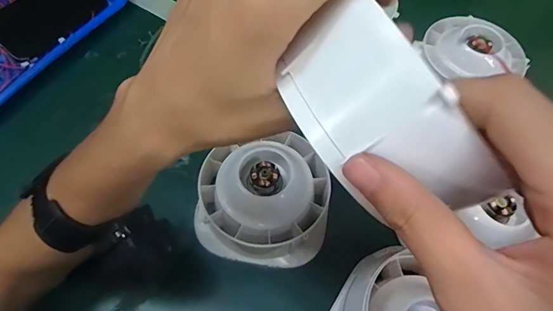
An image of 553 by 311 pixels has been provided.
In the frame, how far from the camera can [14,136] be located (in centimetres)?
45.9

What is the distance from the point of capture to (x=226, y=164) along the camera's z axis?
0.369 meters

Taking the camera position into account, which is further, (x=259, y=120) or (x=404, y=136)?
(x=259, y=120)

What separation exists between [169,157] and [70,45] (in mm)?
397

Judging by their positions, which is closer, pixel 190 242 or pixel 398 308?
pixel 398 308

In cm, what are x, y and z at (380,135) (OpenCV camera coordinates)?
(3.7, -0.7, 13.3)

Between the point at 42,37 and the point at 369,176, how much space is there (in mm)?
581

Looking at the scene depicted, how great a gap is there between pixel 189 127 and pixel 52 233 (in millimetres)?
147

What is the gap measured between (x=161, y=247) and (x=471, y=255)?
0.310 meters

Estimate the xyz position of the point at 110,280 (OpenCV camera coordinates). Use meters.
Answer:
(-0.156, 0.118, 0.347)

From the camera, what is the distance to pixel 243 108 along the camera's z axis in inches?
6.24

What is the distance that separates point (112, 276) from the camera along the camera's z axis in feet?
1.142

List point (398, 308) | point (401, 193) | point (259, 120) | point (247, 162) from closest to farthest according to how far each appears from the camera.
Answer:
point (401, 193) → point (259, 120) → point (398, 308) → point (247, 162)

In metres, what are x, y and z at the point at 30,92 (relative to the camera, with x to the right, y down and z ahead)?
(-0.302, -0.076, 0.453)

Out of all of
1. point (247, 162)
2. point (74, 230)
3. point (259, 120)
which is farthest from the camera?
point (247, 162)

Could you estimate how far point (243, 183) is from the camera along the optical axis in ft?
1.177

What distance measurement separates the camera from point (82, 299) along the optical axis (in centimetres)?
33.8

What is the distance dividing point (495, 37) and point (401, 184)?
0.437 meters

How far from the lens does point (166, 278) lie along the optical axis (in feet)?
1.188

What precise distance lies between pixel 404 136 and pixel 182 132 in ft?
0.316

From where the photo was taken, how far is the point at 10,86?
17.34 inches

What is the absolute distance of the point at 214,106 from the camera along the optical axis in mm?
157
